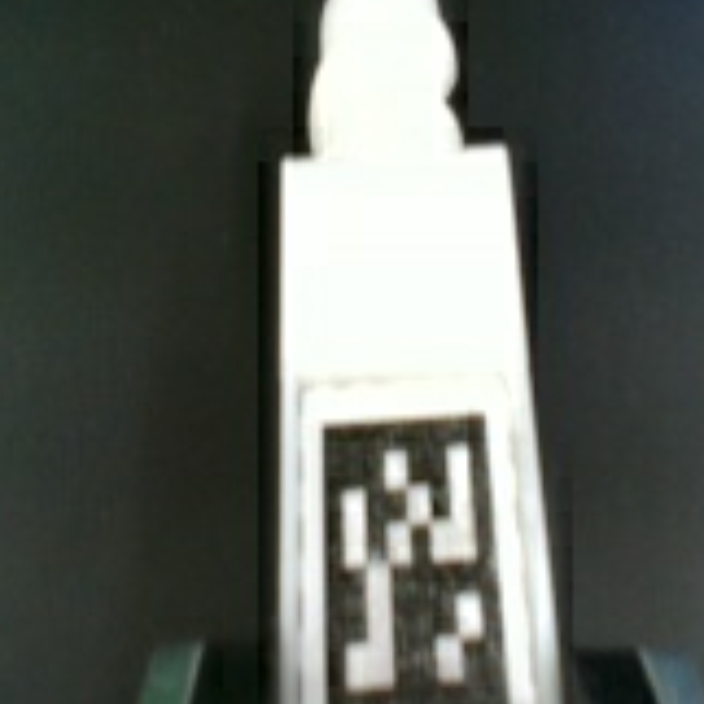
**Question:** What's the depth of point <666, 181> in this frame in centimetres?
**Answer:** 13.2 cm

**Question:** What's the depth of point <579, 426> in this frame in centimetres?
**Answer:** 11.8 cm

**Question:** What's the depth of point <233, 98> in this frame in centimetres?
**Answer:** 13.2 cm

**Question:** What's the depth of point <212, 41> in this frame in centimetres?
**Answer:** 13.6 cm

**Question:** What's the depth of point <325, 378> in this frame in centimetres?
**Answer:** 8.8 cm

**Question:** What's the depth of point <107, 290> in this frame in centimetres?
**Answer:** 12.0 cm

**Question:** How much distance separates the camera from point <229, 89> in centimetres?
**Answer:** 13.3 cm

